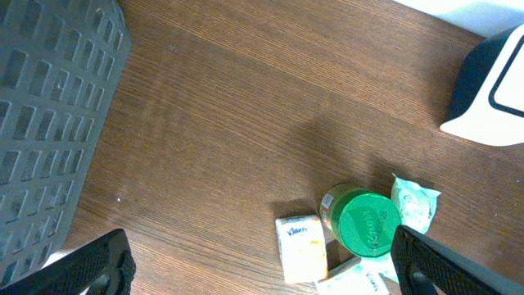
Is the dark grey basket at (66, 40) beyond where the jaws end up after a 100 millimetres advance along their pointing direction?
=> Yes
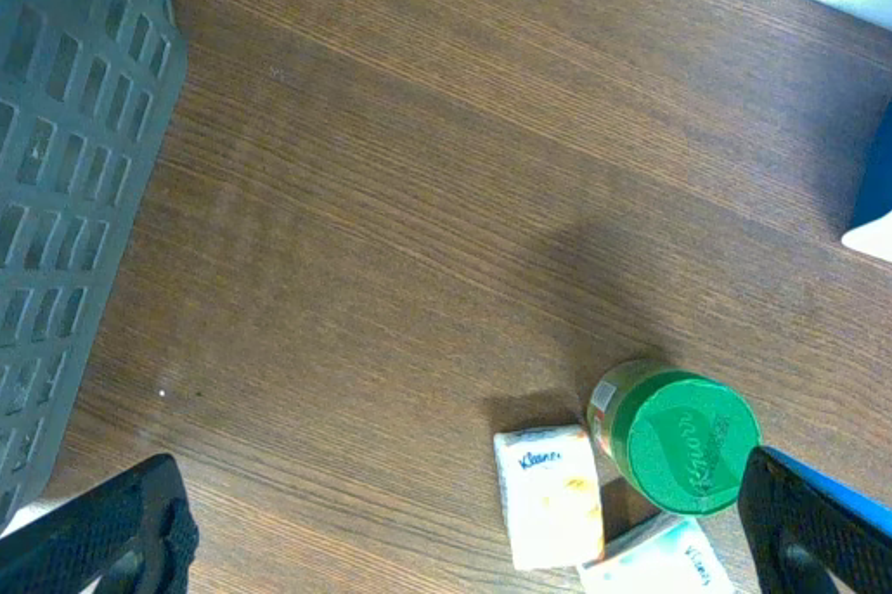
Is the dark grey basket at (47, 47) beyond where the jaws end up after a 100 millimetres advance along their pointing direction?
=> Yes
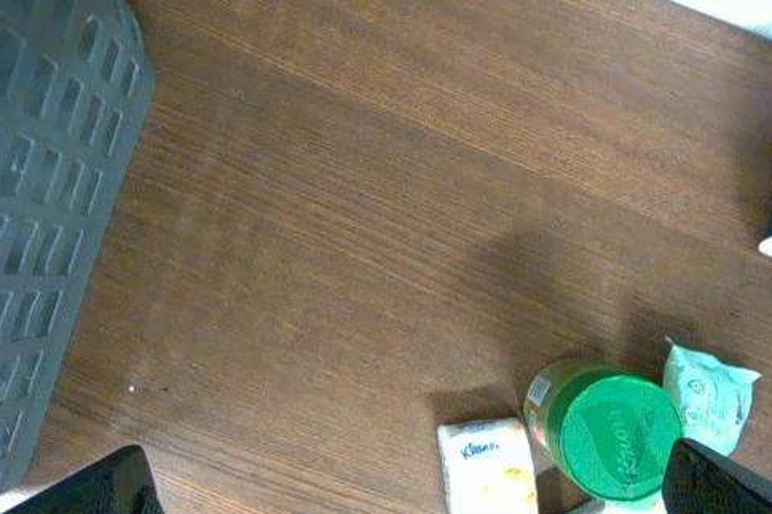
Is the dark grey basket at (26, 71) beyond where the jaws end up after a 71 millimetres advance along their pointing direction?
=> Yes
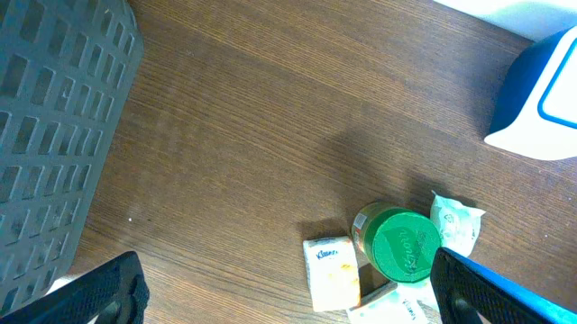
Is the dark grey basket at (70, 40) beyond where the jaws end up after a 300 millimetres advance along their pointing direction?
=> No
